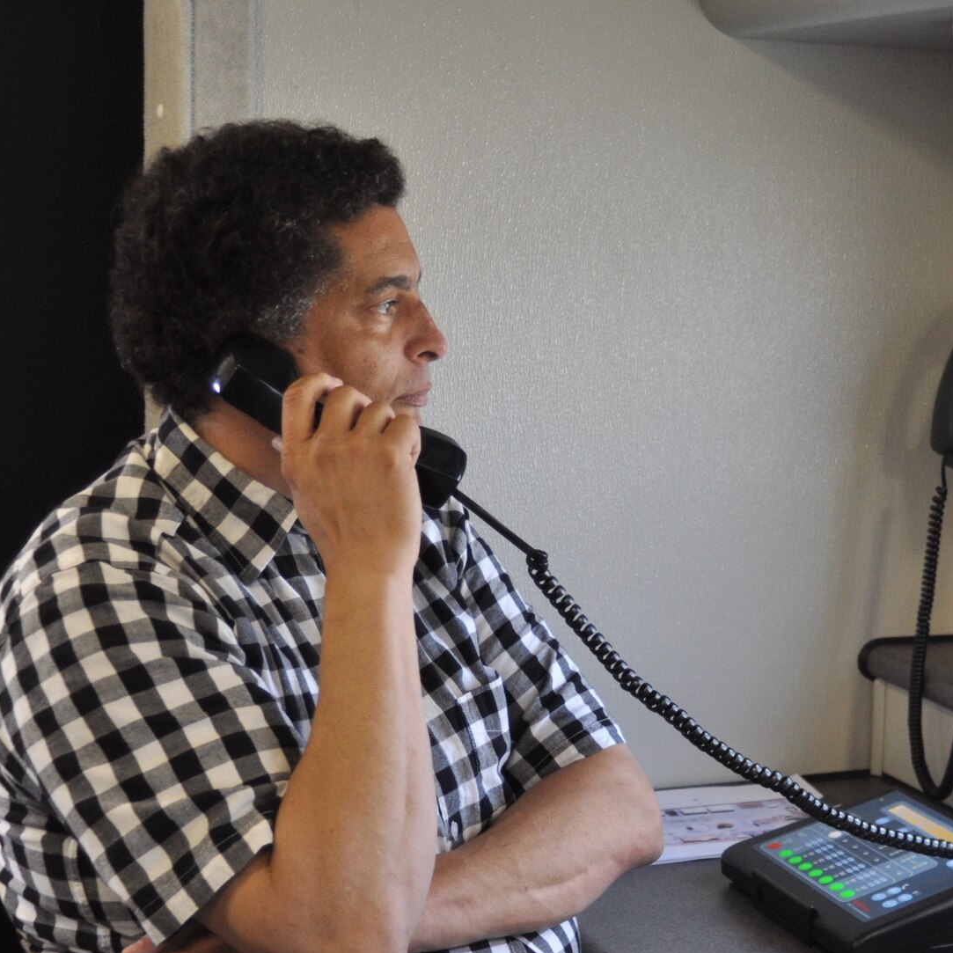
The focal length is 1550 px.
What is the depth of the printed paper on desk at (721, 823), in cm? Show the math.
Edge pixels: (663, 827), (805, 814)
True span ≈ 20.1 cm
Apparent span = √((805 - 663)² + (827 - 814)²) = 143 px
Depth = focal length · true span / apparent span = 1550 · 20.1 / 143 = 217.9 cm
